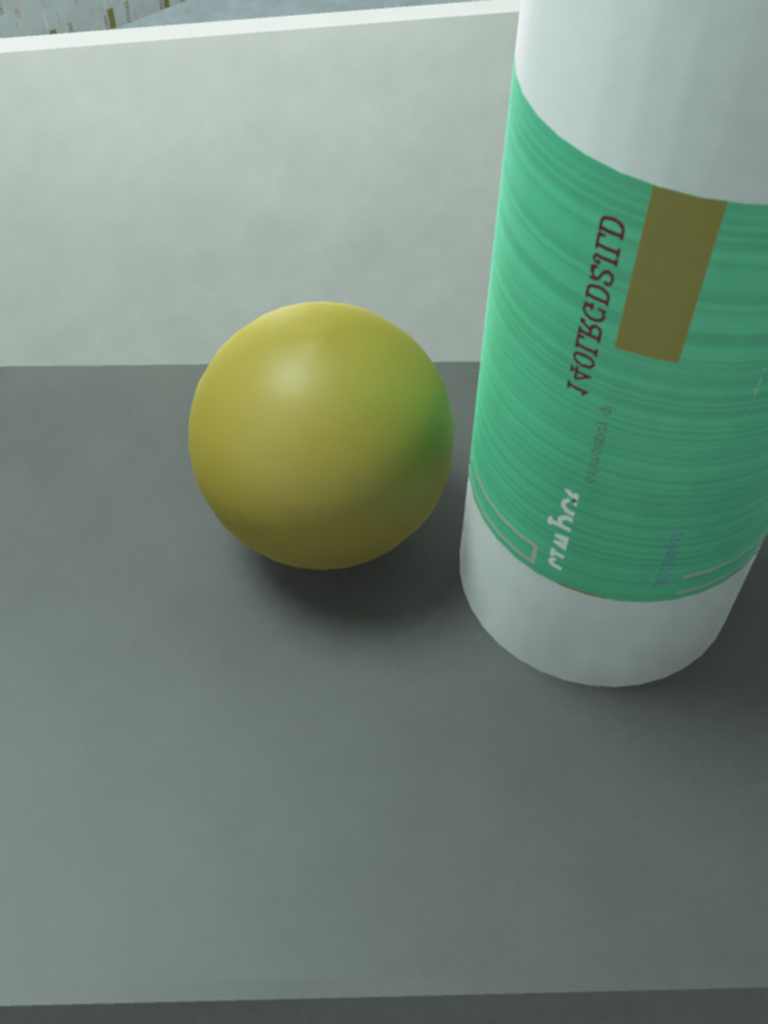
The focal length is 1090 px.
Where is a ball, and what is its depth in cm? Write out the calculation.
Pixel: (321, 435)
Endpoints: (206, 369), (437, 501)
Size in pixels = √((437 - 206)² + (501 - 369)²) = 266 px
Physical size ≈ 6.7 cm
Distance = focal length · physical size / size in pixels = 1090 · 6.7 / 266 = 27.5 cm
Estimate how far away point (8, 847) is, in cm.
25.7
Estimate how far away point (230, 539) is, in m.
0.314
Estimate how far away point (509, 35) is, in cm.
86.8
